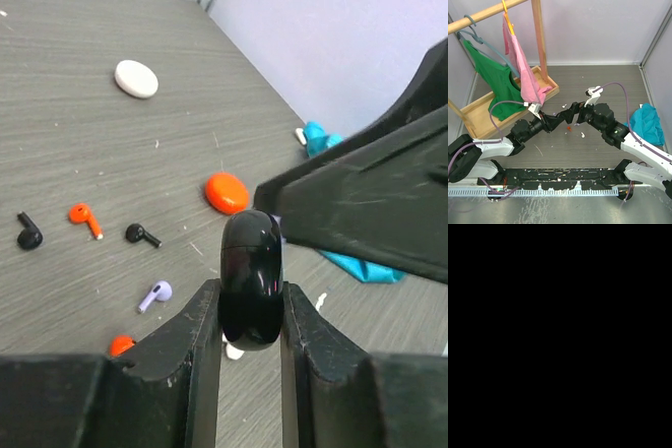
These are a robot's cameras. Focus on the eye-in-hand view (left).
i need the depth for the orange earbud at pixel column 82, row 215 317 mm.
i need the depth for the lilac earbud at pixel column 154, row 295 309 mm.
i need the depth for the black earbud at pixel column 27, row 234 282 mm.
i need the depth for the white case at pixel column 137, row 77 456 mm.
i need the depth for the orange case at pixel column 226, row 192 419 mm.
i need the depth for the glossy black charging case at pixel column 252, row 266 120 mm.
